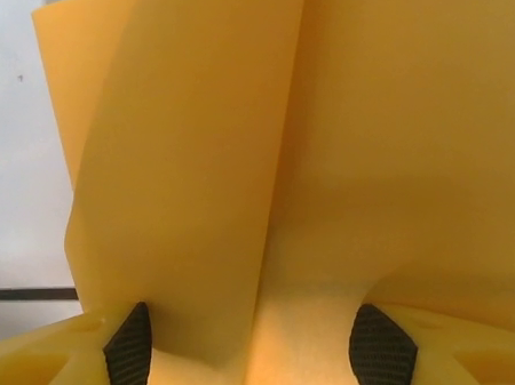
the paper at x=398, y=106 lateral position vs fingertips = 0.024 m right
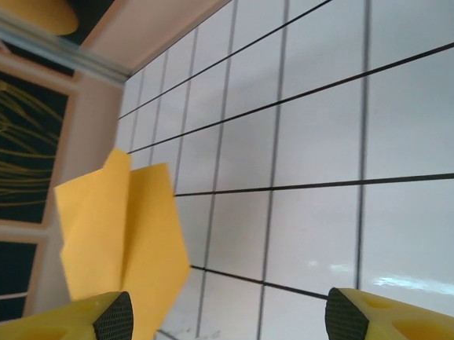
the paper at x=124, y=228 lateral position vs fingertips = 0.078 m left
